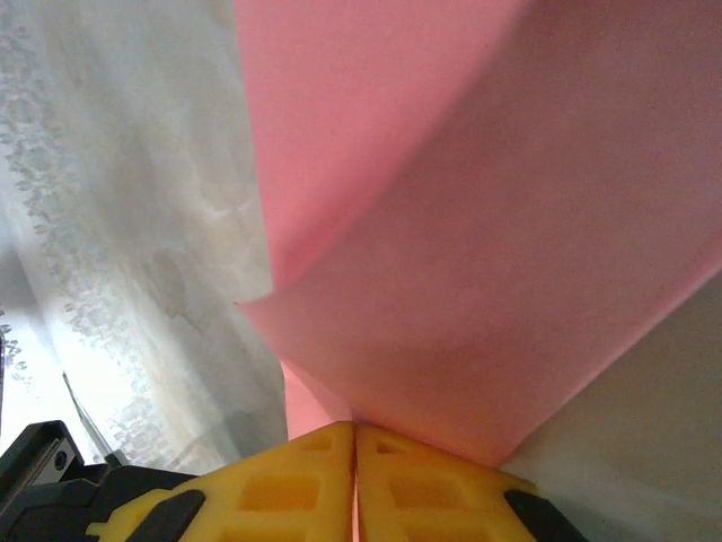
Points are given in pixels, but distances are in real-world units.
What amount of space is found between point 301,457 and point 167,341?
0.13 metres

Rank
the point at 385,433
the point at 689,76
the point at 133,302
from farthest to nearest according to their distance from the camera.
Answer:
the point at 133,302, the point at 385,433, the point at 689,76

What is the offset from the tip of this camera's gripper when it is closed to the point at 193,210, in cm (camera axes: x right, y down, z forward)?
(-4.5, -5.3, 2.4)

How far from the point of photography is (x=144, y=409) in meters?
0.27

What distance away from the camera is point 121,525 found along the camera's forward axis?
0.364 ft

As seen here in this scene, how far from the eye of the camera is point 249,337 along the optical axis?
11.8cm

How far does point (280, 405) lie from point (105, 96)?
109mm

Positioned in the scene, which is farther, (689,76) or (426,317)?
(426,317)

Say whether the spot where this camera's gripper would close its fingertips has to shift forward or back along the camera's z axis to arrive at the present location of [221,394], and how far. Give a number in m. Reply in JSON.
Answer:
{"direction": "forward", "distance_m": 0.058}

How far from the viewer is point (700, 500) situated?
0.05m

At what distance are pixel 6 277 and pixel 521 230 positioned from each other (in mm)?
712

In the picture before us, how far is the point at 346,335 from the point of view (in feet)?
0.27

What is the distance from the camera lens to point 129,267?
184 mm

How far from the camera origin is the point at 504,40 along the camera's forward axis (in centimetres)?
4.5

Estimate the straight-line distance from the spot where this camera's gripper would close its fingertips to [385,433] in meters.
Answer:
0.01

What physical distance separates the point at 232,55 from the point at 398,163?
4.3 centimetres

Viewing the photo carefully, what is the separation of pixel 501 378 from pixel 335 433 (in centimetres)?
3.6

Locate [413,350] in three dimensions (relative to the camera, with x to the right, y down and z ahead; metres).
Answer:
(0.008, 0.012, 0.072)

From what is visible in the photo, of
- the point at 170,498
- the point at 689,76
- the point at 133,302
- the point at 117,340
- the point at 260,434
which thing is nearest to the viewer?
the point at 689,76

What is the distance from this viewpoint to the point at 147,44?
0.343 ft

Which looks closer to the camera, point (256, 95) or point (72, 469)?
point (256, 95)

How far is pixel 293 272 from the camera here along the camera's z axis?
9.0cm

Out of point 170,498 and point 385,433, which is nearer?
point 170,498

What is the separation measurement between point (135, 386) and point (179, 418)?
0.252 feet

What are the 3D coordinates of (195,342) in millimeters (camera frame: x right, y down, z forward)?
(-57, 23, 153)

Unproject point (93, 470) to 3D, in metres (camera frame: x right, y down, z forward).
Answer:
(-0.095, 0.069, 0.156)

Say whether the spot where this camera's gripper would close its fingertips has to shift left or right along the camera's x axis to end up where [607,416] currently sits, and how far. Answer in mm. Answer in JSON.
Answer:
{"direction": "right", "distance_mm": 28}
